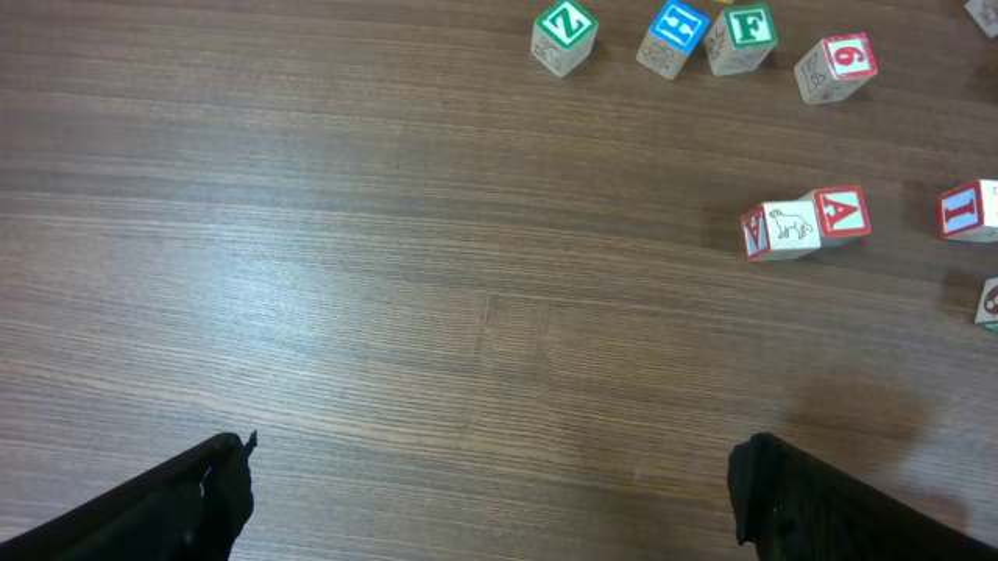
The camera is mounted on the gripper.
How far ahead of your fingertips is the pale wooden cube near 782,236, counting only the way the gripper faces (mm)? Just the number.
201
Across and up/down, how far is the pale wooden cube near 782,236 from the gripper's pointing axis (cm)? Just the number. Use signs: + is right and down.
[16.1, 3.1]
